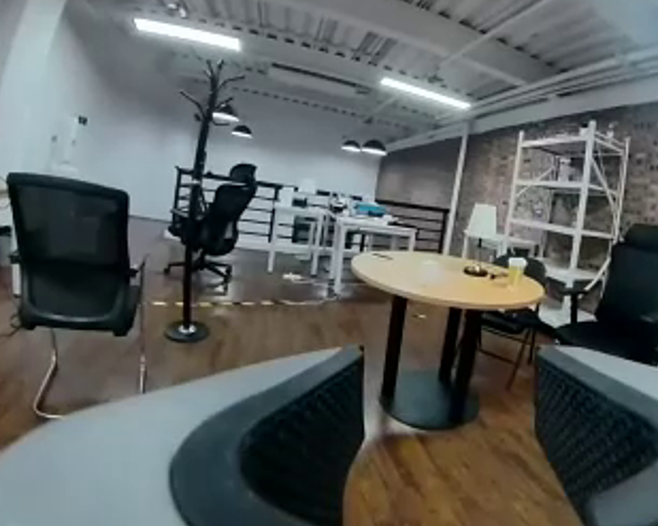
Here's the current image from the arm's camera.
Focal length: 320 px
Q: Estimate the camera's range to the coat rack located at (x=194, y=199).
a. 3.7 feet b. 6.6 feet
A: b
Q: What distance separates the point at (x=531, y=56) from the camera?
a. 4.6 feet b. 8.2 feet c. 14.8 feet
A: b
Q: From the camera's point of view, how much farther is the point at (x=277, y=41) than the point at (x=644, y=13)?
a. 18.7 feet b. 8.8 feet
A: b
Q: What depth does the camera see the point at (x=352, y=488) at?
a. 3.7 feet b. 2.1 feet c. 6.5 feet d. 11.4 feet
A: a
